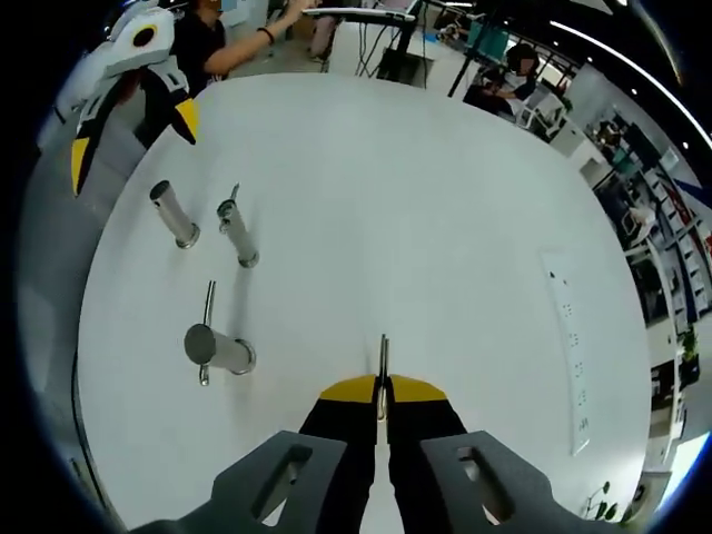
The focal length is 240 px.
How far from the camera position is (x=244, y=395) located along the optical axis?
0.425 ft

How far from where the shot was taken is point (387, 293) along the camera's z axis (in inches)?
7.35

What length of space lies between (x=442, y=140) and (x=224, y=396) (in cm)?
40.9

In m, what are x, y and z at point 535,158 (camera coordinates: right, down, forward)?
(0.401, -0.275, 0.418)

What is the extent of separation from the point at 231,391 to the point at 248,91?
46.6 centimetres

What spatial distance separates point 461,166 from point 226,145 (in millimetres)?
318

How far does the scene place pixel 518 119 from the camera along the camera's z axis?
150.5 cm

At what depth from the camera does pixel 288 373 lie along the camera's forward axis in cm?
14.5

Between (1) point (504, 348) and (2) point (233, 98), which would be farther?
(2) point (233, 98)

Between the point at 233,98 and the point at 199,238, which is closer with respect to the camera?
the point at 199,238

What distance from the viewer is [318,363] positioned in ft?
0.501

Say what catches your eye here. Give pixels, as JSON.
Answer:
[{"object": "cotter pin", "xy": [383, 355]}]

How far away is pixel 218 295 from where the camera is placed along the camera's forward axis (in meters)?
0.155

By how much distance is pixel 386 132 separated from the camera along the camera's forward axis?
0.948 feet

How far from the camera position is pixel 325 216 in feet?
0.674

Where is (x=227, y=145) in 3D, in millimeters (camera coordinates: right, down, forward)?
(-179, -159, 224)

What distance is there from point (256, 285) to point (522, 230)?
31.6 centimetres
